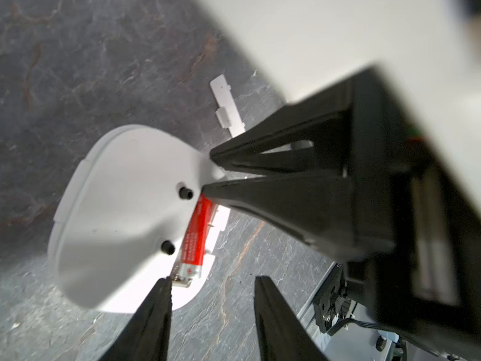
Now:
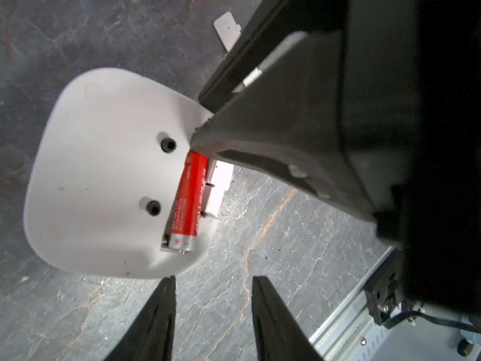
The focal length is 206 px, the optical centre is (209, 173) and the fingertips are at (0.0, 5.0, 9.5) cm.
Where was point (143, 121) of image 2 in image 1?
[168, 173]
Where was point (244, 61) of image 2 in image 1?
[262, 144]
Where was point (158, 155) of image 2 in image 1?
[175, 202]
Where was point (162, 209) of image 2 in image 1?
[175, 249]
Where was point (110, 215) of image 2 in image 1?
[132, 254]
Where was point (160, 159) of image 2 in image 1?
[176, 205]
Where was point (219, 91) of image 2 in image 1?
[232, 156]
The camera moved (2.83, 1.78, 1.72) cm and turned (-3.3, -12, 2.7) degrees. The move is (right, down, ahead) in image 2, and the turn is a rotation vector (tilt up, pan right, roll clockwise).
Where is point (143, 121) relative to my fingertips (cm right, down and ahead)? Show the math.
Match in image 1: (168, 173)
Lens distortion: small
With the camera's turn undone = (168, 173) rotated by (3.3, 12, -2.7) degrees = (211, 162)
Disparity in x = 211 − 143 = 68 px
Pixels from centre = 211 − 209 = 2 px
Depth = (focal length × move right − pixels from centre × move ahead) / disparity = (206 × 2.83 − 2 × 1.72) / 68 = (582.98 − 3.44) / 68 = 579.54 / 68 = 8.5 cm
Right of the camera ≈ -2.7 cm
Down from the camera ≈ -2.0 cm
Offset = (right, down, depth) − fingertips = (-2.7, -2.0, 8.5) − (0.0, 5.0, 9.5) = (-2.7, -7.0, -1.0) cm
Would closing now pinch that exact spot? no
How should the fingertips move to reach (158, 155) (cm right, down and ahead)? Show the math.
Match in image 1: (175, 202)
Lens distortion: small
With the camera's turn undone = (175, 202) rotated by (3.3, 12, -2.7) degrees = (220, 190)
Disparity in x = 220 − 158 = 62 px
Pixels from centre = 220 − 209 = 11 px
Depth = (focal length × move right − pixels from centre × move ahead) / disparity = (206 × 2.83 − 11 × 1.72) / 62 = (582.98 − 18.92) / 62 = 564.06 / 62 = 9.1 cm
Right of the camera = (x − centre x) × depth / focal length = (158 − 209) × 9.1 / 206 = -2.3 cm
Down from the camera = (y − centre y) × depth / focal length = (155 − 173) × 9.1 / 206 = -0.8 cm
Offset = (right, down, depth) − fingertips = (-2.3, -0.8, 9.1) − (0.0, 5.0, 9.5) = (-2.3, -5.8, -0.4) cm
Would closing now pinch that exact spot? no
